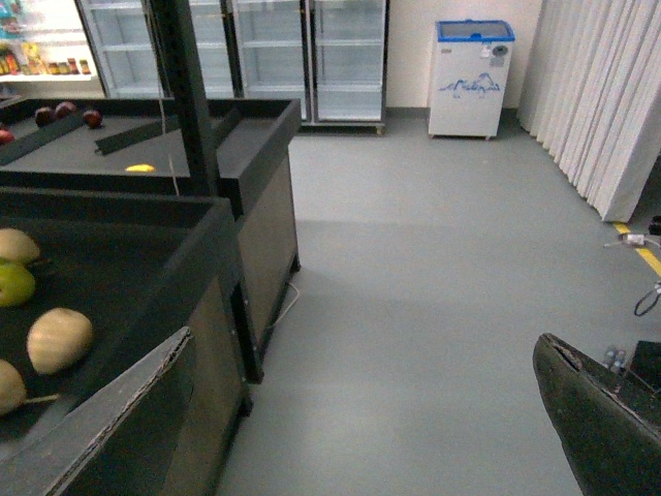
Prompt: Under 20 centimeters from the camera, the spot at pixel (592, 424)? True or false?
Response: True.

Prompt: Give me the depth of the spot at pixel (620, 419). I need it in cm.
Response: 7.3

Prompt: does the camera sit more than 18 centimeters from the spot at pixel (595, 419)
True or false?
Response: False.

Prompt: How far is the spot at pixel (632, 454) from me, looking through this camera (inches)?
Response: 2.8

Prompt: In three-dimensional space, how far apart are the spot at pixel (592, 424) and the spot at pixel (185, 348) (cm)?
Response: 8.6

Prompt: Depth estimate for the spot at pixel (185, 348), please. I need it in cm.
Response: 9.2

